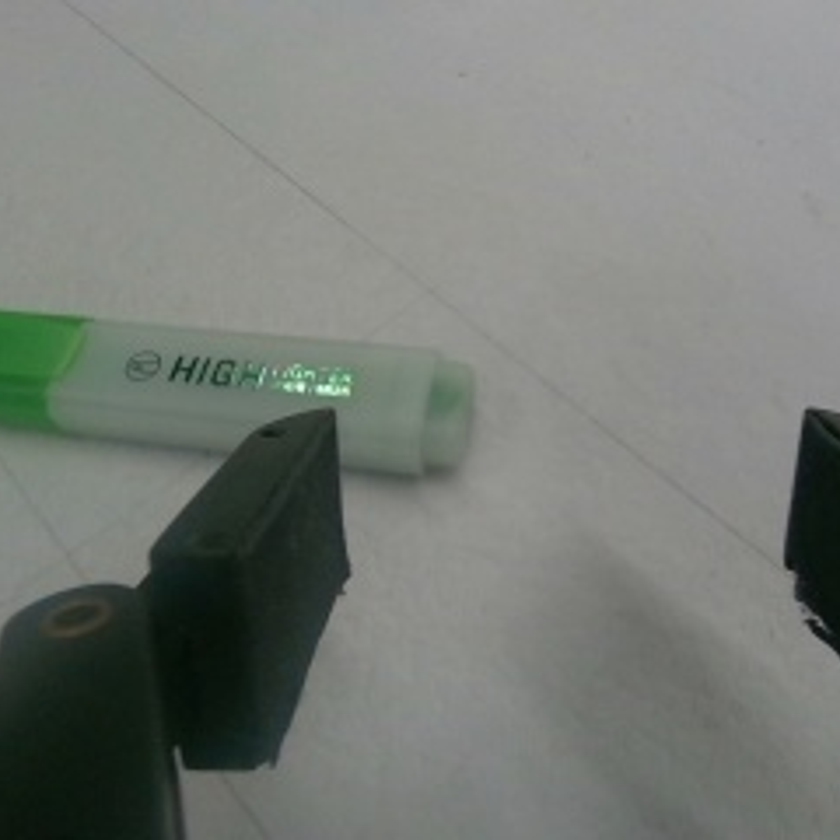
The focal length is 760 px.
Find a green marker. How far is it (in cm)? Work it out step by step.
Pixel: (176, 386)
Edge pixels: (163, 444), (177, 329)
Span in the image = sqrt((177 - 163)^2 + (444 - 329)^2) = 116 px
Actual span ≈ 2.4 cm
Distance = focal length * actual span / span in the image = 760 * 2.4 / 116 = 15.7 cm
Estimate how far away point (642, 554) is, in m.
0.146
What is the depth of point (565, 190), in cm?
19.9
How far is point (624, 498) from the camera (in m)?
0.152
